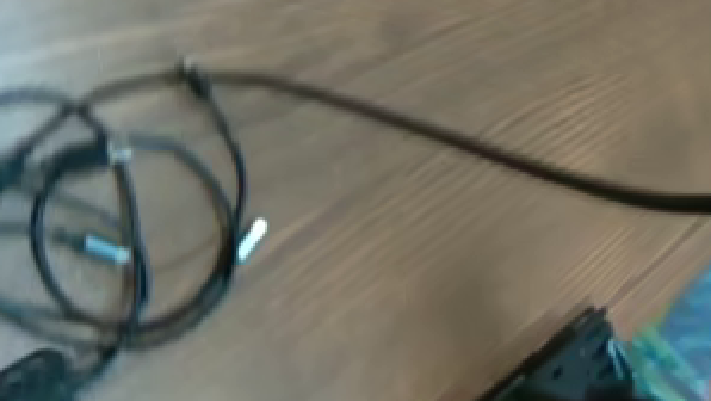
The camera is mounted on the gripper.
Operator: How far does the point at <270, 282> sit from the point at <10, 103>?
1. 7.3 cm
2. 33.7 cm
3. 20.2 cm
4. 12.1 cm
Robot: 3.
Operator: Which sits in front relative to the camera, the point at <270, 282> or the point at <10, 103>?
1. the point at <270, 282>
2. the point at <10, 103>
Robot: 2.
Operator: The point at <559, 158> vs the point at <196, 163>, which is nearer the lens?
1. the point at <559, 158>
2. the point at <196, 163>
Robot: 2.
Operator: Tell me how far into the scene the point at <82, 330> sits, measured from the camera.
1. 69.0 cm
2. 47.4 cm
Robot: 2.
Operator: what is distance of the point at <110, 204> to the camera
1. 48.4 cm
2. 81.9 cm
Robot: 1.
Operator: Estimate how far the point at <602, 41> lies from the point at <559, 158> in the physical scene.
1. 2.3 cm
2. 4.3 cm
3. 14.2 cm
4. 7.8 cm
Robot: 3.
